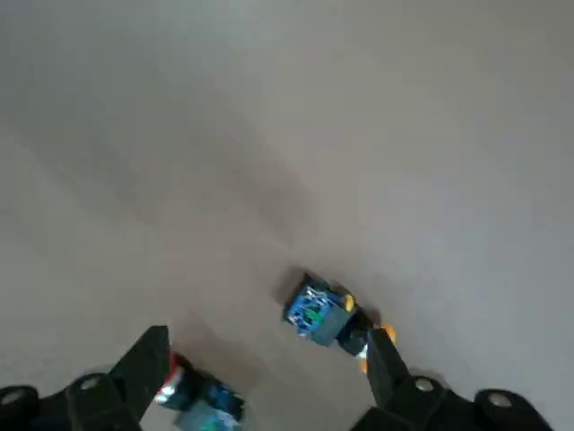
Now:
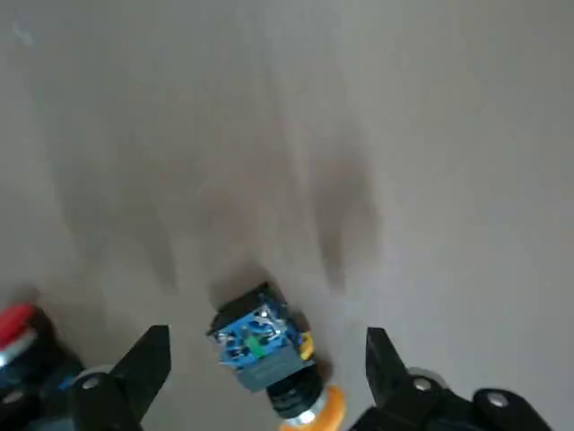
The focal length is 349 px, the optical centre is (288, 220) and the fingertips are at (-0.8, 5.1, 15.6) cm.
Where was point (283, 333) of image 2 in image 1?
[327, 299]
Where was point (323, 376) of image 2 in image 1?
[373, 320]
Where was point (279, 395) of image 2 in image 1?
[344, 342]
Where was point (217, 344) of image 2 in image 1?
[291, 324]
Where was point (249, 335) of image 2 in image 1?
[307, 310]
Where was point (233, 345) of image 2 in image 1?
[300, 320]
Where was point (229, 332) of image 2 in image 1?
[293, 313]
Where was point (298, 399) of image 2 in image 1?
[357, 339]
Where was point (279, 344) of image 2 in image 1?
[328, 307]
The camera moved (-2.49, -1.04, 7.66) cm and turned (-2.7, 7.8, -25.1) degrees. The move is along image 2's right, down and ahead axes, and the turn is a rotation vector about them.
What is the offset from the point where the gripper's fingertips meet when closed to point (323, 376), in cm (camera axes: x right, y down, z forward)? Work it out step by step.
Same point in image 1: (373, 320)
Lens distortion: small
With the camera's turn undone = (373, 320) rotated by (2.7, -7.8, 25.1) degrees = (280, 317)
Parallax in y = 317 - 376 = -59 px
Pixels from centre = 317 - 220 = 97 px
Depth = (focal length × move down - pixels from centre × move ahead) / parallax = (349 × (-1.04) - 97 × 7.66) / (-59) = (-362.96 - 743.02) / (-59) = -1105.98 / (-59) = 18.7 cm
Right of the camera = (x - centre x) × depth / focal length = (323 - 288) × 18.7 / 349 = 1.9 cm
Down from the camera = (y - centre y) × depth / focal length = (376 - 220) × 18.7 / 349 = 8.4 cm
Offset = (right, down, depth) - fingertips = (1.9, 8.4, 18.7) - (-0.8, 5.1, 15.6) = (2.7, 3.3, 3.1) cm
Between the fingers? no
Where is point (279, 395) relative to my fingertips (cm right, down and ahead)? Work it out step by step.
Same point in image 1: (344, 342)
Lens distortion: small
With the camera's turn undone = (344, 342) rotated by (2.7, -7.8, 25.1) degrees = (245, 326)
Parallax in y = 326 - 395 = -69 px
Pixels from centre = 326 - 220 = 106 px
Depth = (focal length × move down - pixels from centre × move ahead) / parallax = (349 × (-1.04) - 106 × 7.66) / (-69) = (-362.96 - 811.96) / (-69) = -1174.92 / (-69) = 17.0 cm
Right of the camera = (x - centre x) × depth / focal length = (279 - 288) × 17.0 / 349 = -0.4 cm
Down from the camera = (y - centre y) × depth / focal length = (395 - 220) × 17.0 / 349 = 8.5 cm
Offset = (right, down, depth) - fingertips = (-0.4, 8.5, 17.0) - (-0.8, 5.1, 15.6) = (0.4, 3.4, 1.4) cm
Between the fingers? no
